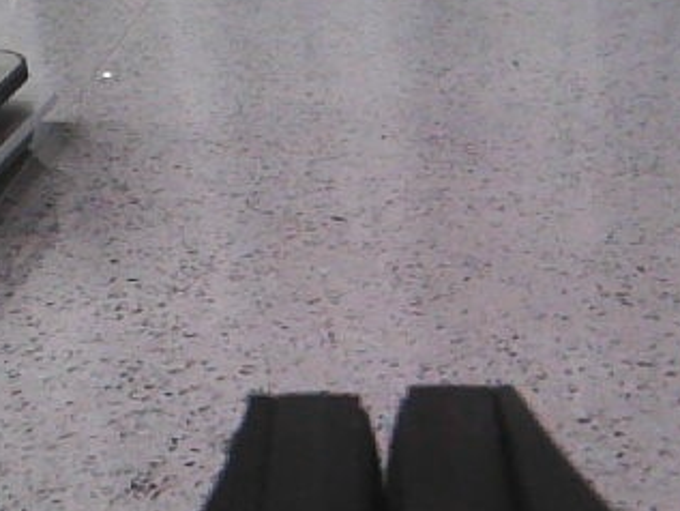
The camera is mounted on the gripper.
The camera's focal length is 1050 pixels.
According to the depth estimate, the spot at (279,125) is 444mm from the camera.
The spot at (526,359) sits 290mm from the camera.
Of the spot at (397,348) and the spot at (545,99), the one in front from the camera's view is the spot at (397,348).
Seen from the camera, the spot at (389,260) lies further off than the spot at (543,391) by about 63mm.
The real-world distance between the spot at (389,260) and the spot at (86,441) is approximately 115mm.
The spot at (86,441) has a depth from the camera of 270mm.
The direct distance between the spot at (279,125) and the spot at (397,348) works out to 172mm.
